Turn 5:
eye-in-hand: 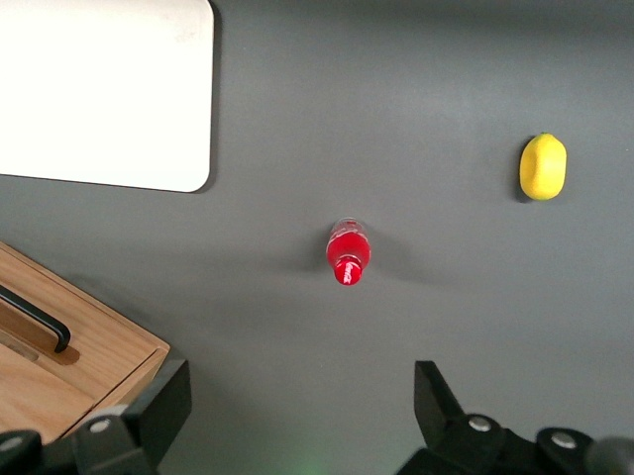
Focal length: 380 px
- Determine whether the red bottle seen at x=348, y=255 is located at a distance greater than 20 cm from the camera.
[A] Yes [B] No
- A
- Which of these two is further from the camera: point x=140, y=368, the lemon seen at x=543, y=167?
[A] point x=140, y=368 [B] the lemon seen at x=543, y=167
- A
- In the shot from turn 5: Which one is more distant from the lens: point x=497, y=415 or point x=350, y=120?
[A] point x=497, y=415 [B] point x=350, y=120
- A
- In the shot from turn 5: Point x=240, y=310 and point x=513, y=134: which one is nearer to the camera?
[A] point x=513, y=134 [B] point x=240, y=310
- A
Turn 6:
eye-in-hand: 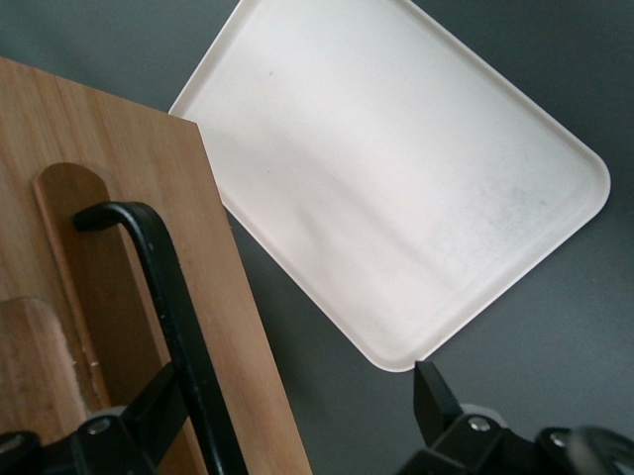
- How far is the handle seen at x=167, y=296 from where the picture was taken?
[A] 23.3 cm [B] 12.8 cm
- B
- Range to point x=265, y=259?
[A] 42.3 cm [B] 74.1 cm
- A
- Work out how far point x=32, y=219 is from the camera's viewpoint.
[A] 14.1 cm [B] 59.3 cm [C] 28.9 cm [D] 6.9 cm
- A
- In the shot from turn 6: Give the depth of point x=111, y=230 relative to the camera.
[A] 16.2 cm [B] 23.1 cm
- A
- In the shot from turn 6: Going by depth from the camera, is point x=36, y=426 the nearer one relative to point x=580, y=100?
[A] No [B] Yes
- B
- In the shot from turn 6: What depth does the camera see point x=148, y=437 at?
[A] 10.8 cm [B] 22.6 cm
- A
